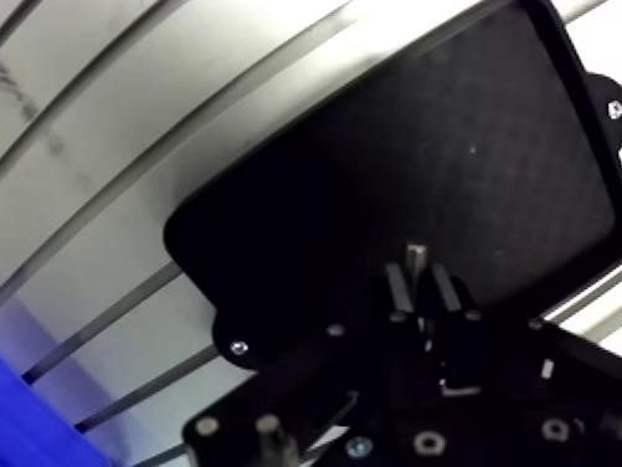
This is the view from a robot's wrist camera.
depth to the black rectangular plastic tray at (x=515, y=162): 205 mm.
closer one (the spot at pixel (x=436, y=31), the spot at pixel (x=129, y=220)): The spot at pixel (x=436, y=31).
viewer distance to the small grey metal bolt at (x=415, y=257): 178 mm.
excess range of the spot at pixel (x=55, y=368) relative to the spot at pixel (x=21, y=134): 54 mm.
the spot at pixel (x=111, y=61) z-depth: 193 mm.
the black rectangular plastic tray at (x=515, y=162) distance from the small grey metal bolt at (x=415, y=257): 74 mm.
closer one (the spot at pixel (x=343, y=412), the spot at pixel (x=173, y=441)): The spot at pixel (x=343, y=412).
estimated 3D distance, the spot at pixel (x=21, y=134) to the spot at pixel (x=55, y=368): 145 mm.
